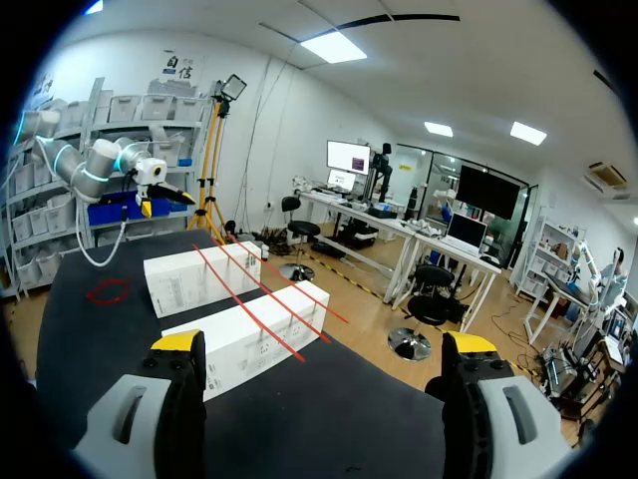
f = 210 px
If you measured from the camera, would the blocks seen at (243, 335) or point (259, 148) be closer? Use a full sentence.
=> Comparing the blocks seen at (243, 335) with point (259, 148), the nearer to the camera is the blocks seen at (243, 335).
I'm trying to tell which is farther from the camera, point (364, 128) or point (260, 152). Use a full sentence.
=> When point (364, 128) and point (260, 152) are compared by camera distance, the farther is point (364, 128).
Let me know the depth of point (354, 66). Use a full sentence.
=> The estimated depth of point (354, 66) from the camera is 2.08 m.
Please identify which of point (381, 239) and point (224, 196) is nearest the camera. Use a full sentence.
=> Between point (224, 196) and point (381, 239), the nearer to the camera turns out to be point (224, 196).
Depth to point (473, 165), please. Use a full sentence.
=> Seen from the camera, point (473, 165) lies at a depth of 4.28 m.
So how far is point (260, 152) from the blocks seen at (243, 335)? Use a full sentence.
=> Going straight from point (260, 152) to the blocks seen at (243, 335) covers 2.84 m.
